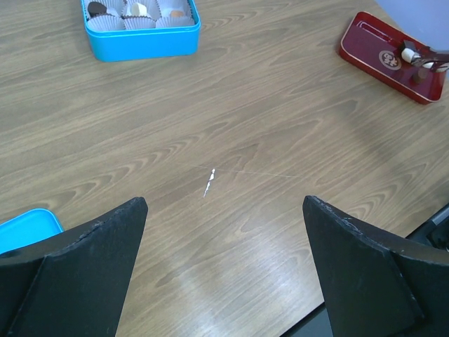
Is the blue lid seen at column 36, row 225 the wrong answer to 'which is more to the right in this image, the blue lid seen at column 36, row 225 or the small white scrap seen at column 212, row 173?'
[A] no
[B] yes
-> B
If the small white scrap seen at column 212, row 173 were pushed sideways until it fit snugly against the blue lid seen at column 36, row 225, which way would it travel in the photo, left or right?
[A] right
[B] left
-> B
